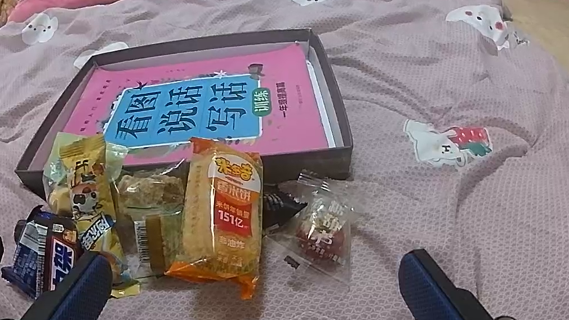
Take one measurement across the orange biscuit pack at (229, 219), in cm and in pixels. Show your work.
Actual span ≈ 4.7 cm
Endpoints: (183, 210), (261, 226)
Span in pixels = √((261 − 183)² + (226 − 210)²) = 80 px
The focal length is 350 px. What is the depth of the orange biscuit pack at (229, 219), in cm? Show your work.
Distance = focal length × actual span ÷ span in pixels = 350 × 4.7 ÷ 80 = 20.6 cm
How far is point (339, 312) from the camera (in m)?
0.18
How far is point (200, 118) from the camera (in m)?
0.34
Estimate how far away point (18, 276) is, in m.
0.20
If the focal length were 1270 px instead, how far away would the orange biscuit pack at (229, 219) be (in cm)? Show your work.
Distance = focal length × actual span ÷ span in pixels = 1270 × 4.7 ÷ 80 = 74.6 cm
